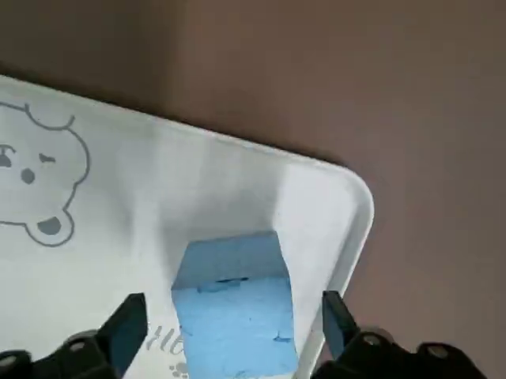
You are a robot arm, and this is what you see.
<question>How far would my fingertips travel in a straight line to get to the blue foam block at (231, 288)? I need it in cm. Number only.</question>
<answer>0.6</answer>
